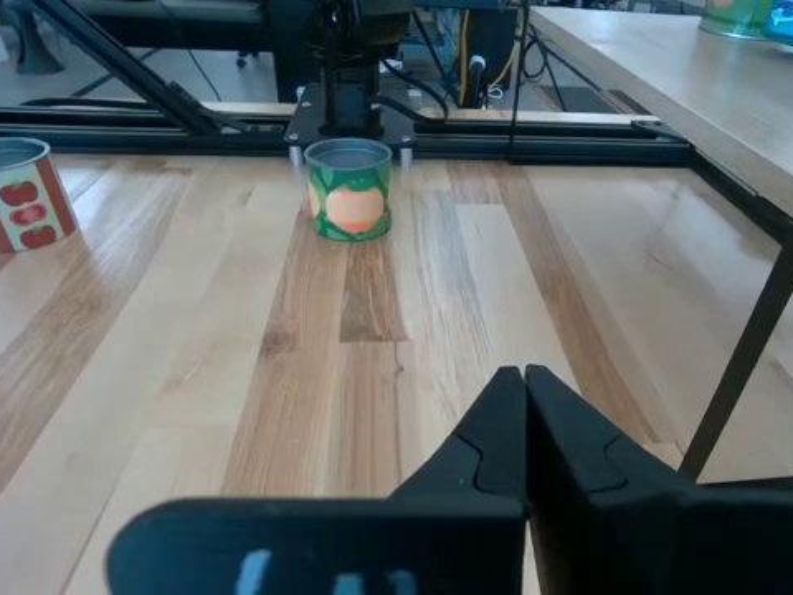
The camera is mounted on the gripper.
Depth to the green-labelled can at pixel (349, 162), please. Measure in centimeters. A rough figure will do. Maybe 41 centimeters.
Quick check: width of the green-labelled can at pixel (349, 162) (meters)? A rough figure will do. I'd estimate 0.06 meters.
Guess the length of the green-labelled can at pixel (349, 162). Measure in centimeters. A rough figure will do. I'd say 8 centimeters.
